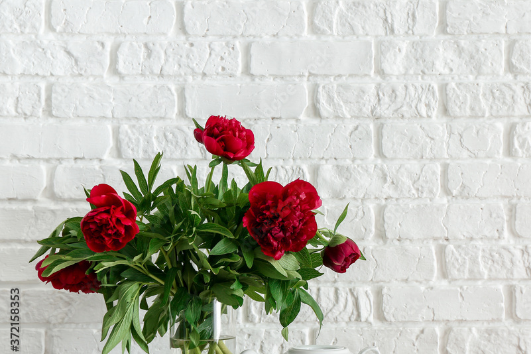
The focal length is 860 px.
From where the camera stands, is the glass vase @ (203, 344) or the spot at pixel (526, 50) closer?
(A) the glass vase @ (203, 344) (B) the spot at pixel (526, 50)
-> (A) the glass vase @ (203, 344)
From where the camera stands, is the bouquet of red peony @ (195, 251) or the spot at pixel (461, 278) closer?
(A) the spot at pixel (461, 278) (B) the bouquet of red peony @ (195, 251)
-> (B) the bouquet of red peony @ (195, 251)
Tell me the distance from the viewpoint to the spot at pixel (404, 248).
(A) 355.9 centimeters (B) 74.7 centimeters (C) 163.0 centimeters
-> (C) 163.0 centimeters
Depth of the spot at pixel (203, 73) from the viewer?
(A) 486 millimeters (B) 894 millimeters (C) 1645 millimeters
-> (C) 1645 millimeters
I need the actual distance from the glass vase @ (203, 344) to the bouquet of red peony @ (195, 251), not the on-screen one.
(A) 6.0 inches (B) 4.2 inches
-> (A) 6.0 inches
